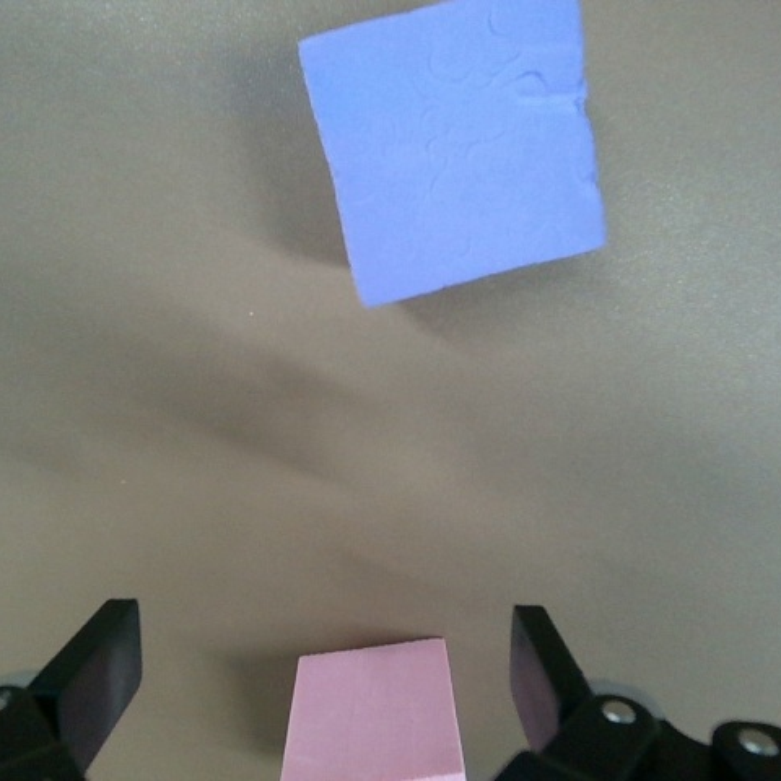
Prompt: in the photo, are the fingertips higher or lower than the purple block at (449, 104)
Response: lower

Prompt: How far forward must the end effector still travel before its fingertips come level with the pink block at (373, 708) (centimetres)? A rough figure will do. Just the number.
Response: 6

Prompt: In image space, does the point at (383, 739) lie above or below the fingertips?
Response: below

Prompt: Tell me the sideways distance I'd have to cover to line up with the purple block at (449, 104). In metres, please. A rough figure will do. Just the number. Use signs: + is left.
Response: -0.03

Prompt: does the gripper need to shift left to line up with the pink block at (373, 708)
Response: no

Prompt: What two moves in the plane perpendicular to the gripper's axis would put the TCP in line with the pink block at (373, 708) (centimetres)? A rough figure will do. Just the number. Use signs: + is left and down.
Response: -1, 5

